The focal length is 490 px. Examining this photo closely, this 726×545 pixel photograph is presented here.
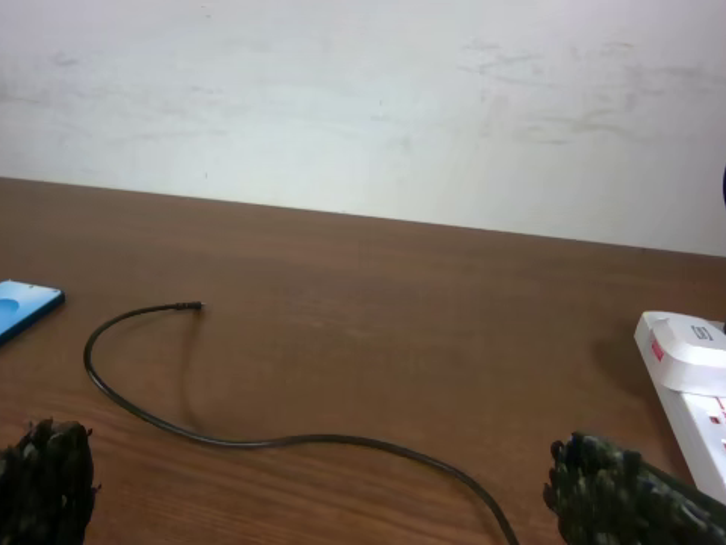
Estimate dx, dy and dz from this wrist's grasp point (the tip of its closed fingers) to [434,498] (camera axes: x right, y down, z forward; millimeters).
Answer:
(47, 94, 188)

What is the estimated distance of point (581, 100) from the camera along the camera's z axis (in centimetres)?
53.5

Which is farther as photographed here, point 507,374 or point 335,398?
point 507,374

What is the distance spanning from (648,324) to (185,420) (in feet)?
1.160

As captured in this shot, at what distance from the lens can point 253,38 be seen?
0.562 m

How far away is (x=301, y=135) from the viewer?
1.990 feet

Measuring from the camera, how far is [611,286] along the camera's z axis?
50.9 centimetres

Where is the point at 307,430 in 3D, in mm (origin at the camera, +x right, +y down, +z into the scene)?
(-37, 104, 320)

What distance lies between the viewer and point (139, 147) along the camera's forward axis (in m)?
0.654

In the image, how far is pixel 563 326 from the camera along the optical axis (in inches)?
17.49

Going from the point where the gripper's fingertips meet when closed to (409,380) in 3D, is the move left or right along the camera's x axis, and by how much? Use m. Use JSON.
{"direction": "right", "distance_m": 0.040}

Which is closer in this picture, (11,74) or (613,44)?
(613,44)

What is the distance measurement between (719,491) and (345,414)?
8.43 inches

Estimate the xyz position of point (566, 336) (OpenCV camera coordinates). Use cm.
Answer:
(17.3, 5.5, 43.1)

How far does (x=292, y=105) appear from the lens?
0.591 meters

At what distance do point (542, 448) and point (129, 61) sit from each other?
24.66 inches

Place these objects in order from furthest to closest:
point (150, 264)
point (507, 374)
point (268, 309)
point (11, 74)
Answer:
point (11, 74)
point (150, 264)
point (268, 309)
point (507, 374)

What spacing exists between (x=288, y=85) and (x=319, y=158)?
0.094m

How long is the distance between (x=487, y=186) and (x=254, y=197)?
0.989ft

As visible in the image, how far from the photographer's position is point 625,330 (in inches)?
17.42

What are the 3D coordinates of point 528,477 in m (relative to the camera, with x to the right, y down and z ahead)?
(0.098, 0.123, 0.300)

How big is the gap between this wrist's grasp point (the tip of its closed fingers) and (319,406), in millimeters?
254

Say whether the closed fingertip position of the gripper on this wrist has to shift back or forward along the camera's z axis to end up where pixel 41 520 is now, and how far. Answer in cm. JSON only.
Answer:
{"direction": "back", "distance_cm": 1.7}

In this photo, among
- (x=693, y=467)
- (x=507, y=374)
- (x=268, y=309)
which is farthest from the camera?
(x=268, y=309)

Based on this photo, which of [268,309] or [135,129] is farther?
[135,129]

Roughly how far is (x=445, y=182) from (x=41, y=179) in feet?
1.959

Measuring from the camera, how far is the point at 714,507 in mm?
68
